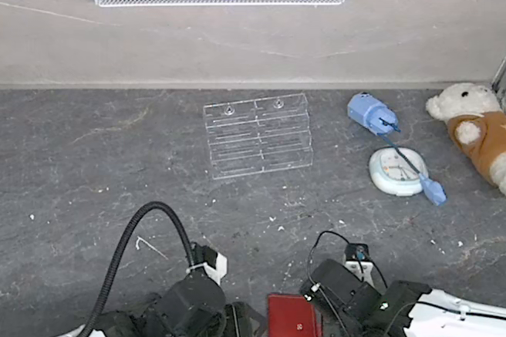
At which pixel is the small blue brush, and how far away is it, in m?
(437, 193), 1.009 m
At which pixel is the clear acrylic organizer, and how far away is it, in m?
(253, 136), 1.089 m
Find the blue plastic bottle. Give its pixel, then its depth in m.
(366, 108), 1.116 m
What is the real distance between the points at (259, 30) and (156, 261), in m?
0.51
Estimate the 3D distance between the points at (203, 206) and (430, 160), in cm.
46.3
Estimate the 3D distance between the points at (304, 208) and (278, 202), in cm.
4.9
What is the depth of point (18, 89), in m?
1.25
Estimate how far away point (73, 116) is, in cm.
118.9
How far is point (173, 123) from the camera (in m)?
1.17
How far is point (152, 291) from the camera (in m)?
0.94
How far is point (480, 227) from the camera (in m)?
1.01
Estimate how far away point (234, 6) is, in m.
1.11
